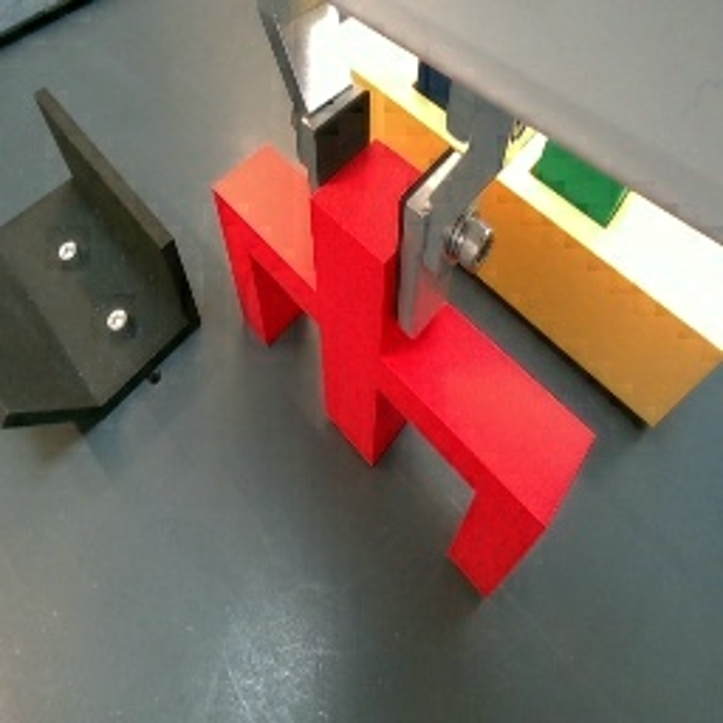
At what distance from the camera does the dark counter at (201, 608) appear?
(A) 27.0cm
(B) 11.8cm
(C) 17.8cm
C
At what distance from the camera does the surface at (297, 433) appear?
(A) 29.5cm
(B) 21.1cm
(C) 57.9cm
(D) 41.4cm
B
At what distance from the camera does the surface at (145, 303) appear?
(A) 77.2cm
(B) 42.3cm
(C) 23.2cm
C
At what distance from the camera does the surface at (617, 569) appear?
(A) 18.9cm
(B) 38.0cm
A
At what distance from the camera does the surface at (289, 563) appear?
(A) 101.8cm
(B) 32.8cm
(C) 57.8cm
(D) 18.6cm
D
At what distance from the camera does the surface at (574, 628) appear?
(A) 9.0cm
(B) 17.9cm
B
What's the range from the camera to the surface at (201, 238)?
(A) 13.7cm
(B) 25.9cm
B
